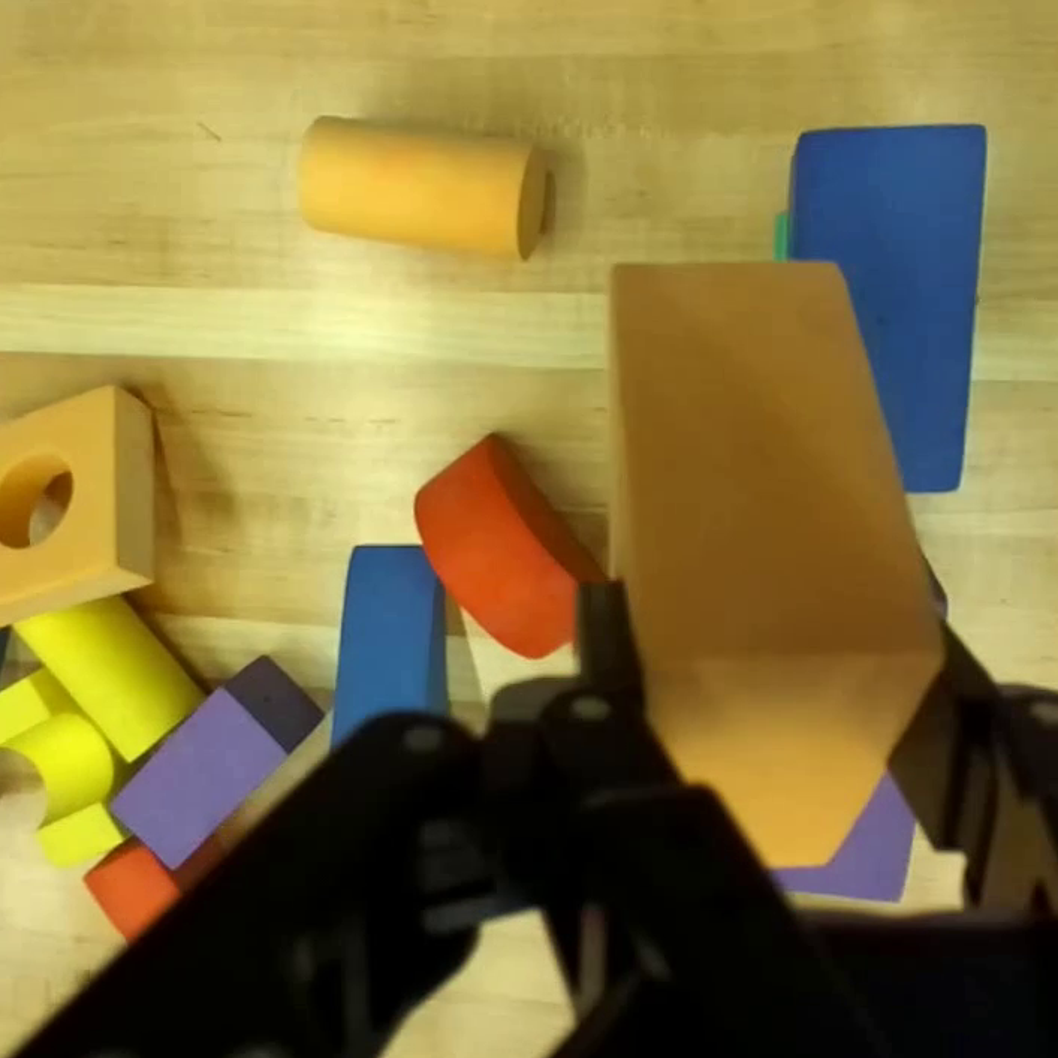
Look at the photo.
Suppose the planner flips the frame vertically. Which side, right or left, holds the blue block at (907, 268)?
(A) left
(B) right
(B)
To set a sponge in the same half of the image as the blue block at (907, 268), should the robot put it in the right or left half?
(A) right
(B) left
(A)
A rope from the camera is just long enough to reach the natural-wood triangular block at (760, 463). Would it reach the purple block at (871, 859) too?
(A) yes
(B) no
(B)
